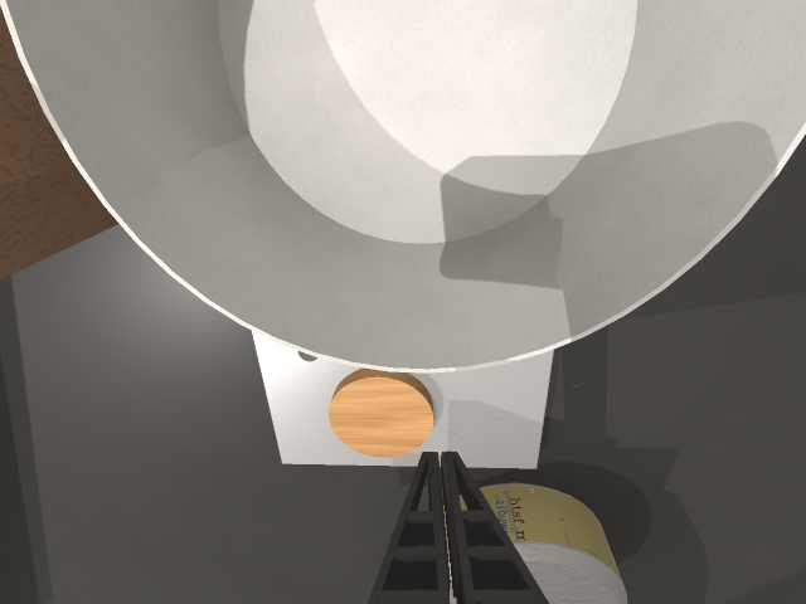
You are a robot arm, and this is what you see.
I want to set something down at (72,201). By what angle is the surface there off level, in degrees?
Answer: 90
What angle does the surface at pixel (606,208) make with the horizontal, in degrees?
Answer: 82
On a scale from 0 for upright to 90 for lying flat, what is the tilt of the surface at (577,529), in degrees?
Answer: 0
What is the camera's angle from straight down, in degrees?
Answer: 28
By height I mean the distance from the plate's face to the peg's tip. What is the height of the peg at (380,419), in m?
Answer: 0.006
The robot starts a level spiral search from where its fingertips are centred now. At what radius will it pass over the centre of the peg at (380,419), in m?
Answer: 0.026
